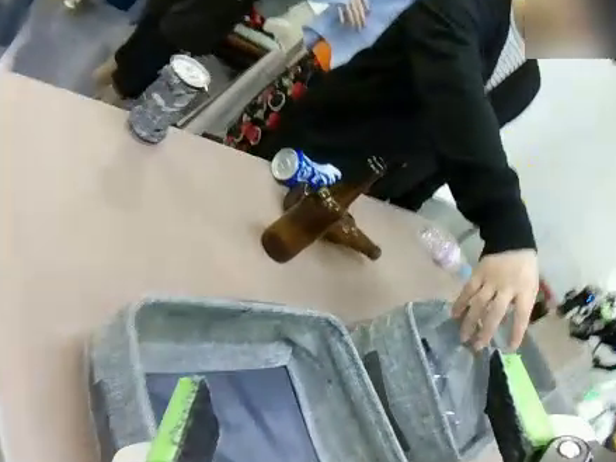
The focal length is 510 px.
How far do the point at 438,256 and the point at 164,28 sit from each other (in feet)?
3.737

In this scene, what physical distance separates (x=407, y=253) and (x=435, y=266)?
11.4 cm

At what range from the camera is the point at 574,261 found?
10.277 ft

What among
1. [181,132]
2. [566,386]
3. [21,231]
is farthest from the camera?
[566,386]

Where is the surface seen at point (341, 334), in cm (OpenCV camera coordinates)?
(3.7, 11.5, 55.3)

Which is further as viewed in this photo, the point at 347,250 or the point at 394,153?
the point at 394,153

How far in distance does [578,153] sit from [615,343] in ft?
8.316

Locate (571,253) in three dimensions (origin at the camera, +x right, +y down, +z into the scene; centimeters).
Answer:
(179.0, 14.6, 314.0)

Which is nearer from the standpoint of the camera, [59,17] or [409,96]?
[409,96]

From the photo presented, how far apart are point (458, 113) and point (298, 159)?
0.257m

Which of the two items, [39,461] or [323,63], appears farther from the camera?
[323,63]

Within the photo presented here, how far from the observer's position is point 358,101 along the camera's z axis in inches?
38.90

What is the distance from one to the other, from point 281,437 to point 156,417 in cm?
14.8

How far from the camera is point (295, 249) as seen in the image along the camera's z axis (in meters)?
0.663

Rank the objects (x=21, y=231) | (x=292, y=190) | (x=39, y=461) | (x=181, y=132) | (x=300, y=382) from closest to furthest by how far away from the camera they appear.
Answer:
(x=39, y=461) < (x=21, y=231) < (x=300, y=382) < (x=181, y=132) < (x=292, y=190)

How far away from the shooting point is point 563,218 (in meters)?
3.179

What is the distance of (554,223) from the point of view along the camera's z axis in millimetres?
3223

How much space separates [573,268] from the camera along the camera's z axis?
3133 mm

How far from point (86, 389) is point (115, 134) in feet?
1.055

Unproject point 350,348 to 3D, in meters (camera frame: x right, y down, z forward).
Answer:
(0.046, 0.129, 0.547)

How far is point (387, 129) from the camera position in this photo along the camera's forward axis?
1.002 meters

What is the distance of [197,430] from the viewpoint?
120 mm

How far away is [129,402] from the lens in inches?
12.49
